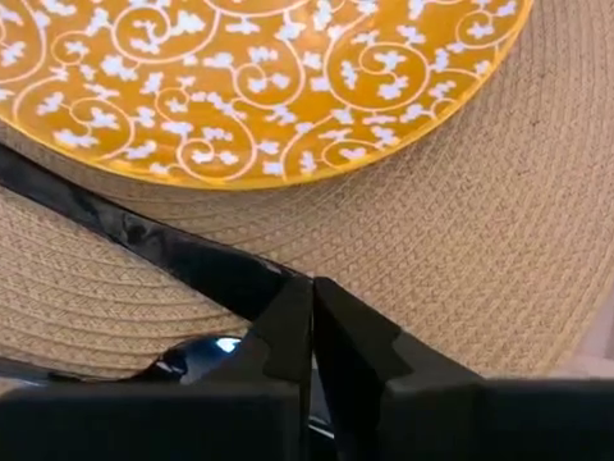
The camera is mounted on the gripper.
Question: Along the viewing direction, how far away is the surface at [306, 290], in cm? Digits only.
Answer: 9.5

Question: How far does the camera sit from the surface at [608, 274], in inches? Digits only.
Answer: 6.1

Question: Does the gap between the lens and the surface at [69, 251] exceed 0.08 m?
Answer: yes

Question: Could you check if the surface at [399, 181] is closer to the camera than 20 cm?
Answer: yes

